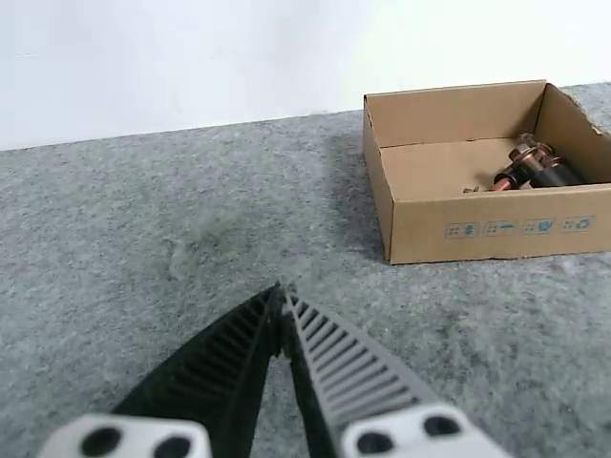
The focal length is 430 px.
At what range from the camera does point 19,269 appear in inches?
12.00

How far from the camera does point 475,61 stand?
433mm

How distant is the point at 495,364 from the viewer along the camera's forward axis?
0.718 ft

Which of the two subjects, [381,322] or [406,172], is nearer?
[381,322]

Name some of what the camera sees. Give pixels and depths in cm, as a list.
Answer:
- plain white wall (191,57): 40.6 cm

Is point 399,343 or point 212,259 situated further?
point 212,259

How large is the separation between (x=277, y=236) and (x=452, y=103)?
18.6 centimetres

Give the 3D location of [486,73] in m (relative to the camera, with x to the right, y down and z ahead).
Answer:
(0.185, -0.158, 0.442)

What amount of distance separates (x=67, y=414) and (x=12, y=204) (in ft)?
0.75

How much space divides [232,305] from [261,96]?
0.824 feet

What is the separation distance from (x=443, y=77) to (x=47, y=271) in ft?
1.29

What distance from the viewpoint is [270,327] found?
4.68 inches

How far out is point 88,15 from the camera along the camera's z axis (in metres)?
0.38

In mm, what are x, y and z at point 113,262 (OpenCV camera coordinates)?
(-134, 24, 302)

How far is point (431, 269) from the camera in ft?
0.89

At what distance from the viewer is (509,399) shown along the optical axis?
0.20 metres

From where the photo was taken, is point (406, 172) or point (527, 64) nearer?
point (406, 172)

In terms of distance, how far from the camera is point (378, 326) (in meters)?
0.24
